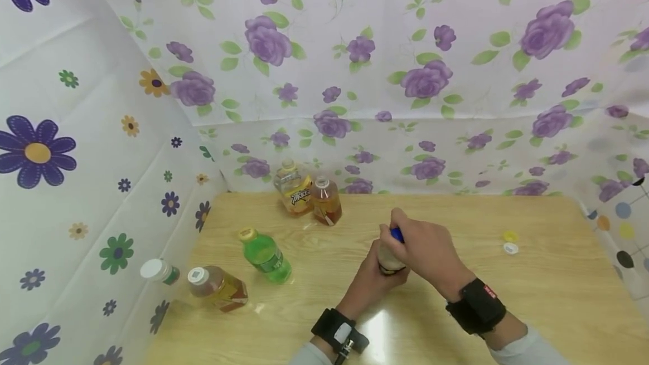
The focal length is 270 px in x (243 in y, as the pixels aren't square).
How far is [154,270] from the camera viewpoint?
1.550ft

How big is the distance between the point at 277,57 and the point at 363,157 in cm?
31.8

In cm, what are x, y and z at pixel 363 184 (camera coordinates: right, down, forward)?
(11.0, 0.6, 76.6)

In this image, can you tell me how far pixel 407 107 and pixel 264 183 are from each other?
1.506 ft

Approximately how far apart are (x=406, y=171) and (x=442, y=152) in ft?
0.358

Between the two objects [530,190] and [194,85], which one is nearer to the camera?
[194,85]

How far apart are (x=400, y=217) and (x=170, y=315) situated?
0.562 m

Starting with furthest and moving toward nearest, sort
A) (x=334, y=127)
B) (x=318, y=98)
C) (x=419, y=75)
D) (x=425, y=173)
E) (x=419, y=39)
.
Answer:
(x=425, y=173)
(x=334, y=127)
(x=318, y=98)
(x=419, y=75)
(x=419, y=39)

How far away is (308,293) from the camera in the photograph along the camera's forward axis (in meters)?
0.631

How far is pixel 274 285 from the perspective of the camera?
64.1 cm

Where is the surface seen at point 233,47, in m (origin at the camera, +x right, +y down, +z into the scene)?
(-0.161, -0.266, 0.492)

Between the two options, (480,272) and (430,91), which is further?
(480,272)

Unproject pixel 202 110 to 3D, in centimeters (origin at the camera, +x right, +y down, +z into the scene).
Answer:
(-25.8, -16.8, 58.9)

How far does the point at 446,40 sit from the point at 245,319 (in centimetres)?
71.3

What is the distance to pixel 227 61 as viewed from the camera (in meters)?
0.511

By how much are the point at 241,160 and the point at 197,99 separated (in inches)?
8.04

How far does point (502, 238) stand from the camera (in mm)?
660

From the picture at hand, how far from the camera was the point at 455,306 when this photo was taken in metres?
0.373

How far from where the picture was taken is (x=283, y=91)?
556 mm

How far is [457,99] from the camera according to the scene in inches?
20.60

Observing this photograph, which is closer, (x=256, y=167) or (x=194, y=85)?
(x=194, y=85)

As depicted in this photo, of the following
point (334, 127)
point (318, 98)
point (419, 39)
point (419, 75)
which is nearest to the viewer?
point (419, 39)

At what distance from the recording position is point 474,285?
0.376m
